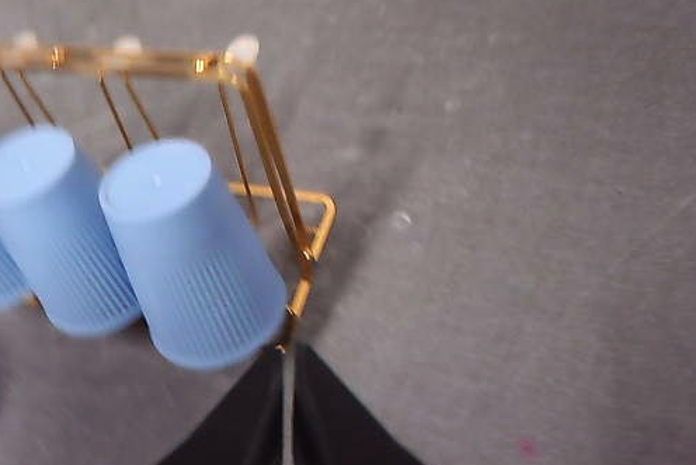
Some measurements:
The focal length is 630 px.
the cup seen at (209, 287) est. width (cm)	6.4
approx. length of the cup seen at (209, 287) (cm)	11.9
